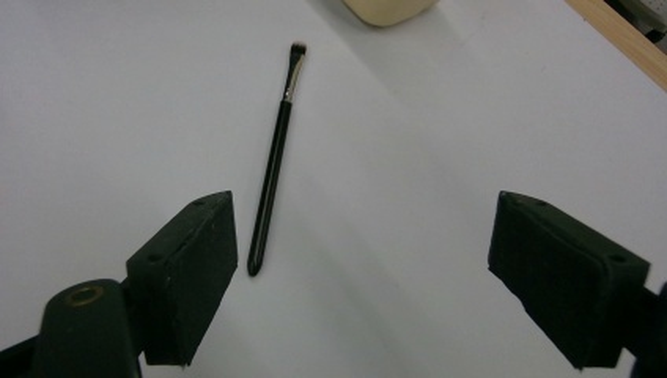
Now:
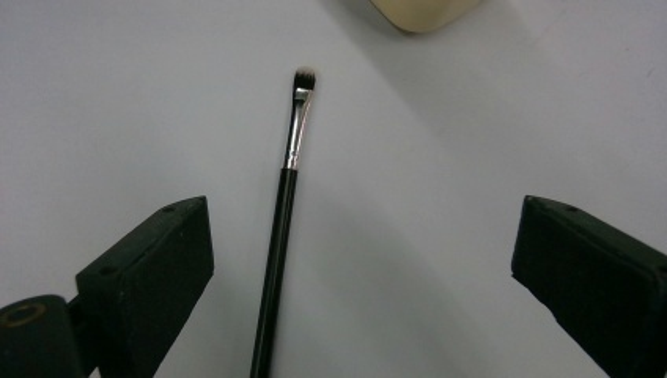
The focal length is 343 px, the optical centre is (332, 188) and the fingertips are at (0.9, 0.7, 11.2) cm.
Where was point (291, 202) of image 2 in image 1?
[286, 125]
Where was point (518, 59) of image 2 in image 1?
[452, 51]
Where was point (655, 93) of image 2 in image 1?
[548, 83]
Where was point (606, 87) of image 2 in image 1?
[514, 75]
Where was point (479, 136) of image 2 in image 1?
[425, 98]
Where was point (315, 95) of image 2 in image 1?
[306, 59]
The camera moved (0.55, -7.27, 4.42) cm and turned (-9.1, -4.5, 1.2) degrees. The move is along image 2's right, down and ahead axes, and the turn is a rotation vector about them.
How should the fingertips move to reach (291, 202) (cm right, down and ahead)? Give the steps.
Match in image 1: (286, 125)
Lens distortion: small
With the camera's turn undone = (286, 125) rotated by (9.1, 4.5, -1.2) degrees = (310, 68)
Parallax in y = 68 - 202 = -134 px
Pixels from centre = 68 - 188 = -120 px
Depth = (focal length × move down - pixels from centre × move ahead) / parallax = (343 × (-7.27) - (-120) × 4.42) / (-134) = (-2493.61 - (-530.4)) / (-134) = -1963.21 / (-134) = 14.7 cm
Right of the camera = (x - centre x) × depth / focal length = (291 - 332) × 14.7 / 343 = -1.8 cm
Down from the camera = (y - centre y) × depth / focal length = (202 - 188) × 14.7 / 343 = 0.6 cm
From the fingertips = (right, down, depth) - fingertips = (-1.8, 0.6, 14.7) - (0.9, 0.7, 11.2) = (-2.7, -0.1, 3.5) cm
Between the fingers? no
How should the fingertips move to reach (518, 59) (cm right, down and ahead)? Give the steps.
Match in image 1: (452, 51)
Lens distortion: small
With the camera's turn undone = (452, 51) rotated by (9.1, 4.5, -1.2) degrees = (491, -26)
Parallax in y = -26 - 59 = -85 px
Pixels from centre = -26 - 188 = -214 px
Depth = (focal length × move down - pixels from centre × move ahead) / parallax = (343 × (-7.27) - (-214) × 4.42) / (-85) = (-2493.61 - (-945.88)) / (-85) = -1547.73 / (-85) = 18.2 cm
Right of the camera = (x - centre x) × depth / focal length = (518 - 332) × 18.2 / 343 = 9.9 cm
Down from the camera = (y - centre y) × depth / focal length = (59 - 188) × 18.2 / 343 = -6.8 cm
From the fingertips = (right, down, depth) - fingertips = (9.9, -6.8, 18.2) - (0.9, 0.7, 11.2) = (9.0, -7.5, 7.0) cm
Between the fingers? no
